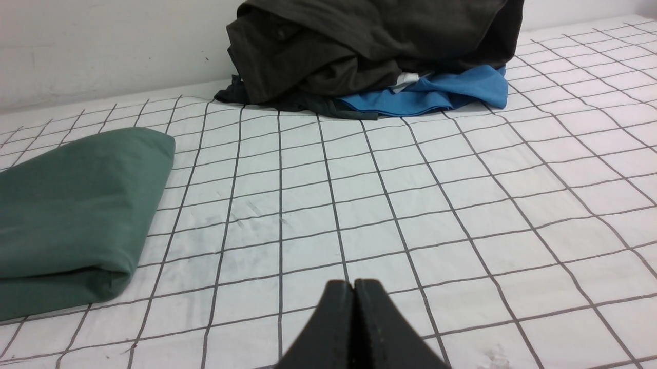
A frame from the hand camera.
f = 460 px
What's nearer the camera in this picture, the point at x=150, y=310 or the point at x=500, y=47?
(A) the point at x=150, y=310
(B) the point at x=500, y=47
(A) the point at x=150, y=310
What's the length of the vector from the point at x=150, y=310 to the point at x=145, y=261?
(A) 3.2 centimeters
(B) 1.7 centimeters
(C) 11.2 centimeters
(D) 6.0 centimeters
(D) 6.0 centimeters
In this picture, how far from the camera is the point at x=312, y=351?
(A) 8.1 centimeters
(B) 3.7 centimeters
(A) 8.1 centimeters
